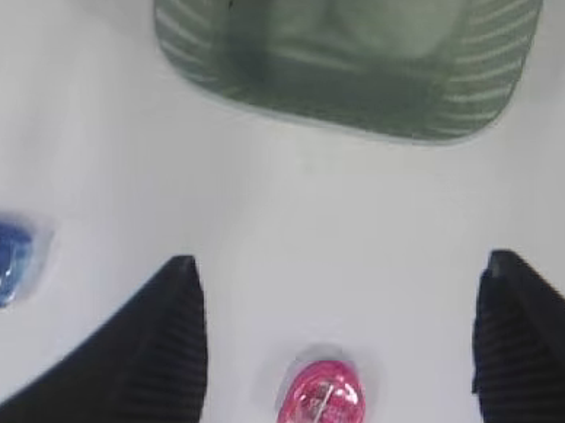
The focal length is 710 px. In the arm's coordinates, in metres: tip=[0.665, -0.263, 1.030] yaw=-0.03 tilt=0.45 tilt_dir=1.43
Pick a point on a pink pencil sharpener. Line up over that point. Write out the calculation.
Pink pencil sharpener: at (324, 407)
Where the gripper would land: (305, 182)
Error right in the image ~ 0.007 m
Error up in the image ~ -0.104 m
Image right, in the arm's axes = (cos(yaw), sin(yaw)) = (cos(-0.03), sin(-0.03)) = (1.000, -0.030)
Image up, in the arm's axes = (-sin(yaw), cos(yaw)) = (0.030, 1.000)
Move = error right * image right + error up * image up = 0.007 * (1.000, -0.030) + (-0.104) * (0.030, 1.000) = (0.004, -0.104) m
Goal = tip + move = (0.665, -0.263) + (0.004, -0.104) = (0.669, -0.367) m
Distance to move = sqrt(0.004**2 + (-0.104)**2) = 0.104 m
Lined up before moving (within 0.02 m)? 0.104 >= 0.02, so no
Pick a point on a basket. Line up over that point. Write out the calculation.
Basket: at (503, 50)
Where the gripper would land: (305, 182)
Error right in the image ~ 0.083 m
Error up in the image ~ 0.060 m
Image right, in the arm's axes = (cos(yaw), sin(yaw)) = (cos(-0.03), sin(-0.03)) = (1.000, -0.030)
Image up, in the arm's axes = (-sin(yaw), cos(yaw)) = (0.030, 1.000)
Move = error right * image right + error up * image up = 0.083 * (1.000, -0.030) + 0.060 * (0.030, 1.000) = (0.085, 0.058) m
Goal = tip + move = (0.665, -0.263) + (0.085, 0.058) = (0.750, -0.205) m
Distance to move = sqrt(0.085**2 + 0.058**2) = 0.103 m
Lined up before moving (within 0.02 m)? 0.103 >= 0.02, so no
